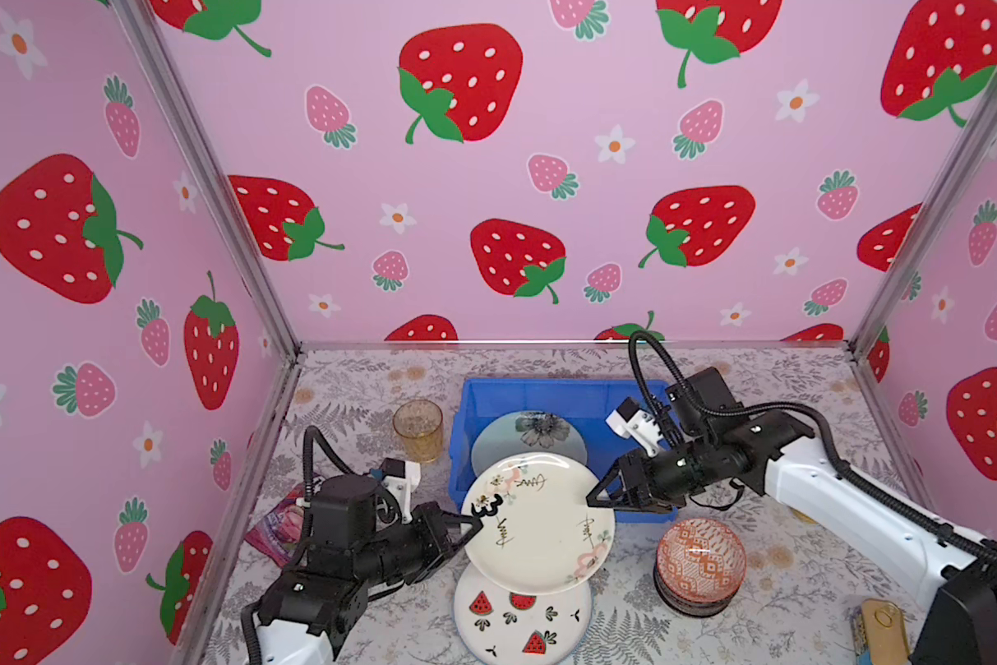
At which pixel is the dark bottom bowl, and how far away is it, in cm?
(696, 609), 80.9 cm
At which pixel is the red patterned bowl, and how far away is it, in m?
(700, 561), 0.861 m
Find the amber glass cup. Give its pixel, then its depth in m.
(421, 431), 0.977 m
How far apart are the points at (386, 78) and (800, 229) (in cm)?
74.2
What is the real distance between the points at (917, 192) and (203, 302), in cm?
121.3
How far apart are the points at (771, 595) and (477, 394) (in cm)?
58.0
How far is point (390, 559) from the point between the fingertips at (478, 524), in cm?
14.6
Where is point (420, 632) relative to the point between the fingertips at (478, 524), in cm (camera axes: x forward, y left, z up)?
9.4, 9.6, -17.7
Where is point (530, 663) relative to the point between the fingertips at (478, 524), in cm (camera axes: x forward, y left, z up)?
5.5, -6.6, -20.6
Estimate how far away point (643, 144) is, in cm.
96.1
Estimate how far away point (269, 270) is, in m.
1.128
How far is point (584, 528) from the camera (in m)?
0.782
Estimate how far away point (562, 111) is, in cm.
91.7
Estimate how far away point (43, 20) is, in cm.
64.6
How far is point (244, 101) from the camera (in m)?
0.899
